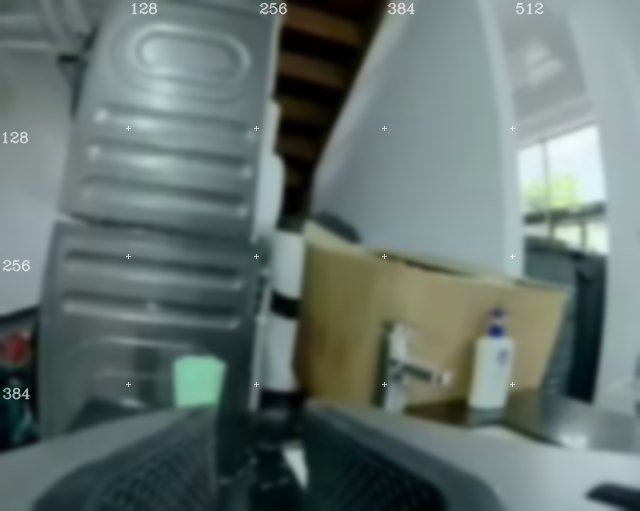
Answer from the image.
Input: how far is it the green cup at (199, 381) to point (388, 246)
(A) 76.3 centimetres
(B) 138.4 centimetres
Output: (B)
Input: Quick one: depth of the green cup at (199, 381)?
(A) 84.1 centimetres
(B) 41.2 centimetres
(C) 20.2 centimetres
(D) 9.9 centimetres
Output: (B)
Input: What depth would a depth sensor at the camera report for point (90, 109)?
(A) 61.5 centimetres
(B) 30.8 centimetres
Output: (A)
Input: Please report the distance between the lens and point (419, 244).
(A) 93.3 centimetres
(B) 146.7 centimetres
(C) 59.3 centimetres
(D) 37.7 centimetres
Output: (B)
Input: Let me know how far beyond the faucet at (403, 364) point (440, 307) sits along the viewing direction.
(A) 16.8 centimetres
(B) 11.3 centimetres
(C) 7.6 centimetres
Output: (B)
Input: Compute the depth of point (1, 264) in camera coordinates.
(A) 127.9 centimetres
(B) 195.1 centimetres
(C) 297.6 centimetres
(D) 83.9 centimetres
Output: (B)
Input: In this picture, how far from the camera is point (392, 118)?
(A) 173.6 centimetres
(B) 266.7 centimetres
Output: (A)
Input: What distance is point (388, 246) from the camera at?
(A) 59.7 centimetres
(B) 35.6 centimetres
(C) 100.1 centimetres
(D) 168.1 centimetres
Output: (D)
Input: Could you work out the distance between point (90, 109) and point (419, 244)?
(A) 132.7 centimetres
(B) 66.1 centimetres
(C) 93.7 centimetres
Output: (A)
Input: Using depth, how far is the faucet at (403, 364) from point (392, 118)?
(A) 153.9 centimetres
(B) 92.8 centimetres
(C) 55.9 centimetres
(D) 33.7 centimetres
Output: (A)
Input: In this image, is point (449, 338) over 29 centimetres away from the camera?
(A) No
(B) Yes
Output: (B)
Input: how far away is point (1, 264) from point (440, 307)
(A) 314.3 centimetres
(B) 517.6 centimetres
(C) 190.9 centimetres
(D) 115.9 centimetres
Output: (A)
